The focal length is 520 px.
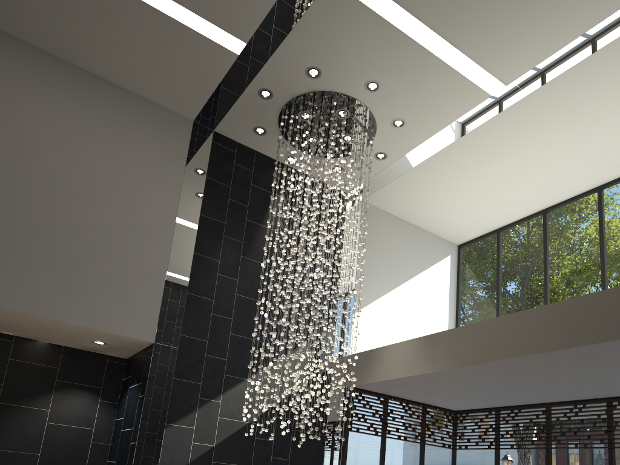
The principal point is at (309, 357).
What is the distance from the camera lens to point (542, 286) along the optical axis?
806 centimetres

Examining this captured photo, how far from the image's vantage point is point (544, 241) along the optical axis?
8178mm

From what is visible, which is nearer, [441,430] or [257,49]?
[257,49]

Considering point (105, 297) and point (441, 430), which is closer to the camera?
point (105, 297)

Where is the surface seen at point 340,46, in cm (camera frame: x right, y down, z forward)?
(33, -337, 566)

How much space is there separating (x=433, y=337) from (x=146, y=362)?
11.7 feet

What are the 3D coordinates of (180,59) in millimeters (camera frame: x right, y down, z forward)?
(-1497, -3461, 6045)

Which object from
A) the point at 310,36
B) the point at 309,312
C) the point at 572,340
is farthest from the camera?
the point at 309,312

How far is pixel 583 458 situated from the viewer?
22.8 feet

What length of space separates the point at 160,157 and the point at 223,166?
0.87m

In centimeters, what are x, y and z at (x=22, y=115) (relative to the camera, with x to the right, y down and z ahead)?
(-324, -273, 588)

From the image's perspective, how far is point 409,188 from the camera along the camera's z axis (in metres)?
8.12

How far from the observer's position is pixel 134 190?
6.47m

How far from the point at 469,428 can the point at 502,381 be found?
236 cm

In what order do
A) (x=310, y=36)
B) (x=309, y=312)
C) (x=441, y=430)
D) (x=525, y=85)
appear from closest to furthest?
(x=310, y=36) → (x=525, y=85) → (x=309, y=312) → (x=441, y=430)

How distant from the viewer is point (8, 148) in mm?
5752

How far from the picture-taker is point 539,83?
589cm

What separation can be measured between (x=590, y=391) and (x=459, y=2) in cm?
464

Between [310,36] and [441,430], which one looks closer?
[310,36]

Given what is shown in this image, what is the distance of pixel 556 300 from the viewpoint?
781 cm

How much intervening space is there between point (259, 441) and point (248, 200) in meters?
3.36

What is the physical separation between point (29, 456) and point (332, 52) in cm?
599

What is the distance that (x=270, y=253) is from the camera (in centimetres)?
744
